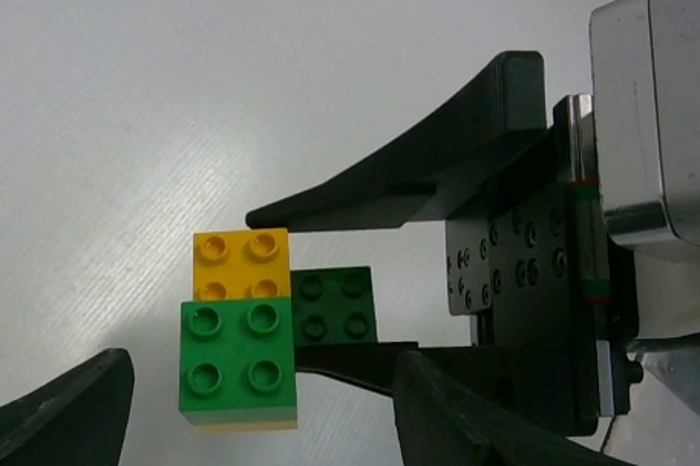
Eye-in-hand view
would the gripper's fingertips end up short of the yellow lego at (242, 264) after going 0.1 m forward? (Y/N)
N.
What vertical direction in the picture is the blocky green lego at (236, 342) from the yellow lego at (242, 264), up or down?
Down.
Give the horizontal direction the blocky green lego at (236, 342) has to move in to be centred in the image.
Right.
